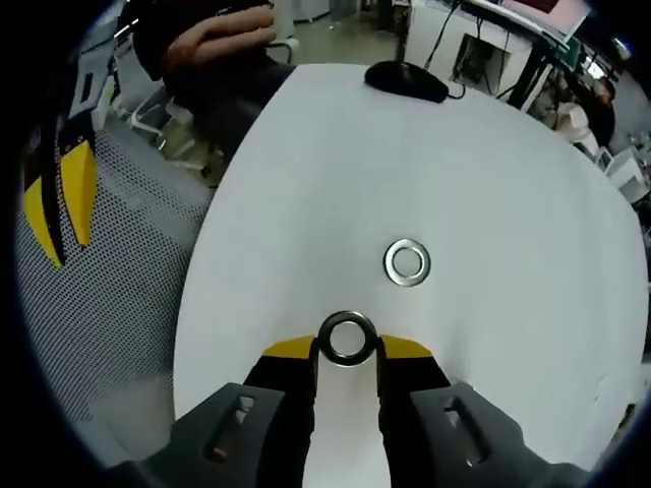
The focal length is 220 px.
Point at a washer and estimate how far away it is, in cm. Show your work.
Location: (410, 244)
Endpoints: (406, 239), (406, 286)
Size in the image = 286 - 239 = 47 px
Real size ≈ 3.7 cm
Depth = focal length * real size / size in the image = 220 * 3.7 / 47 = 17.3 cm
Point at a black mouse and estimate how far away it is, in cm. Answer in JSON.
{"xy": [394, 76], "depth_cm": 21.4}
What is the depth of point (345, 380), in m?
0.13
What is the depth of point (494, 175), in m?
0.18
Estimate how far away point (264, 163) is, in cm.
19.8
